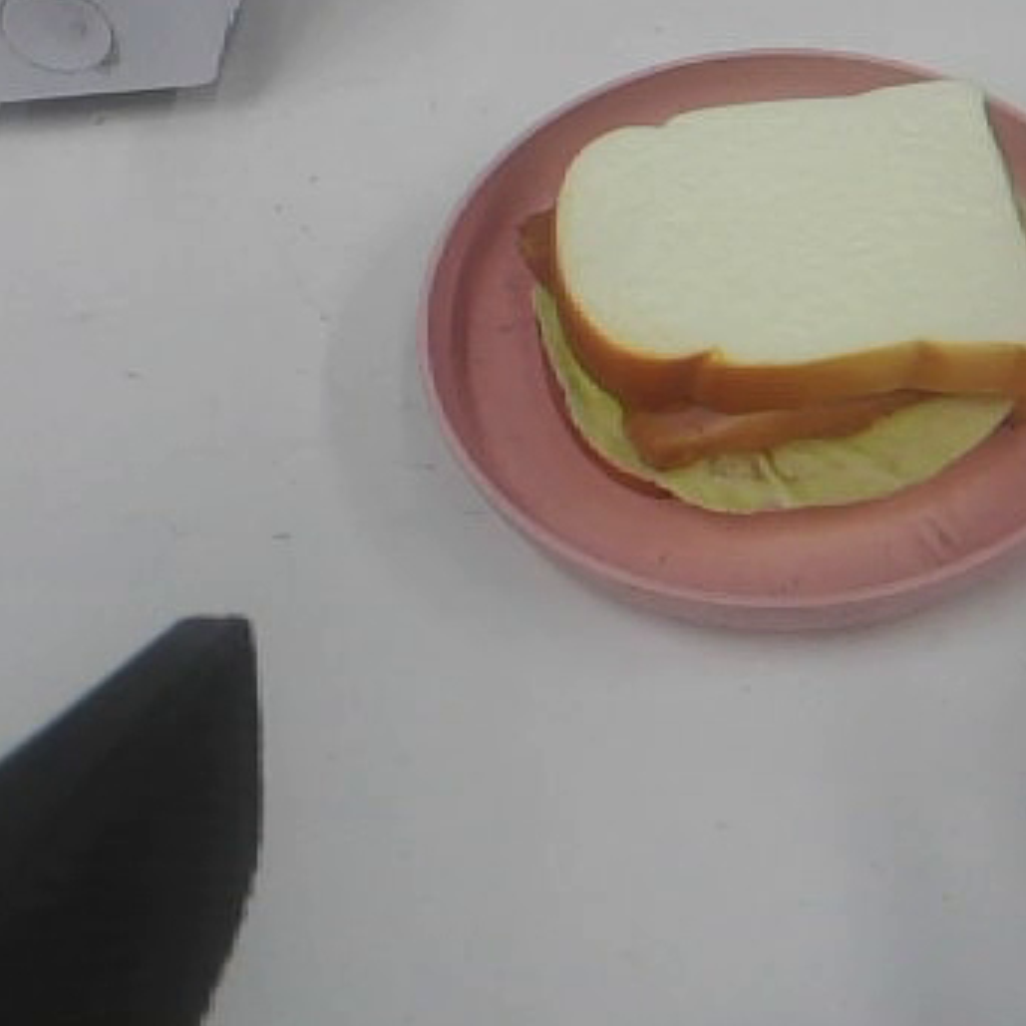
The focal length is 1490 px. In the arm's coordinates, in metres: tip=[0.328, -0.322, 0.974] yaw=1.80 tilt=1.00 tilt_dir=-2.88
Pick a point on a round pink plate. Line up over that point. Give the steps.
Round pink plate: pixel (483, 375)
Spot straight below the gripper: below the image
Gap right in the image ≈ -0.057 m
Gap up in the image ≈ 0.204 m
Image right, in the arm's axes = (cos(yaw), sin(yaw)) = (cos(1.80), sin(1.80)) = (-0.227, 0.974)
Image up, in the arm's axes = (-sin(yaw), cos(yaw)) = (-0.974, -0.227)
Move = gap right × image right + gap up × image up = -0.057 × (-0.227, 0.974) + 0.204 × (-0.974, -0.227) = (-0.186, -0.102) m
Target = tip + move = (0.328, -0.322) + (-0.186, -0.102) = (0.142, -0.424) m
Length of the move = √((-0.186)² + (-0.102)²) = 0.212 m
Lined up before the move (within 0.02 m)? 0.212 ≥ 0.02, so no
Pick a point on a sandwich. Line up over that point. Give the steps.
Sandwich: pixel (803, 285)
Spot straight below the gripper: below the image
Gap right in the image ≈ 0.034 m
Gap up in the image ≈ 0.200 m
Image right, in the arm's axes = (cos(yaw), sin(yaw)) = (cos(1.80), sin(1.80)) = (-0.227, 0.974)
Image up, in the arm's axes = (-sin(yaw), cos(yaw)) = (-0.974, -0.227)
Move = gap right × image right + gap up × image up = 0.034 × (-0.227, 0.974) + 0.200 × (-0.974, -0.227) = (-0.203, -0.012) m
Target = tip + move = (0.328, -0.322) + (-0.203, -0.012) = (0.125, -0.334) m
Length of the move = √((-0.203)² + (-0.012)²) = 0.203 m
Lined up before the move (within 0.02 m)? 0.203 ≥ 0.02, so no
